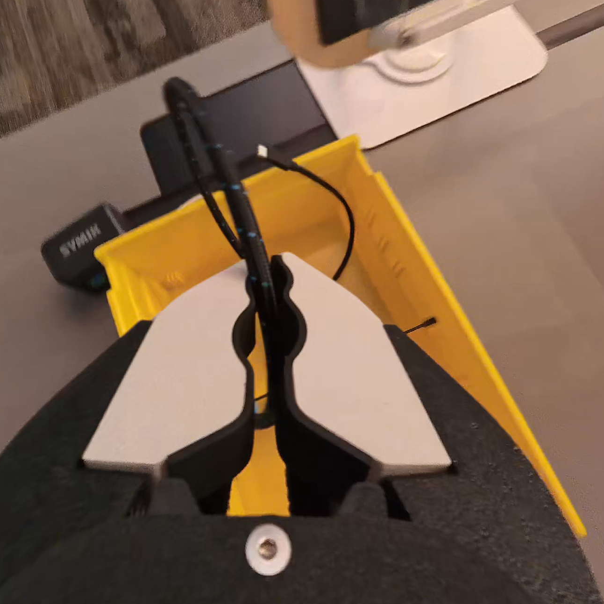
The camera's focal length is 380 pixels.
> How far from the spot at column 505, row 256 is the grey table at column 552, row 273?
Approximately 4.1 cm
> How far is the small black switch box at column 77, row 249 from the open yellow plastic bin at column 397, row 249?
Approximately 26.7 cm
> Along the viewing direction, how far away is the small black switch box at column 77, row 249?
Approximately 31.1 cm
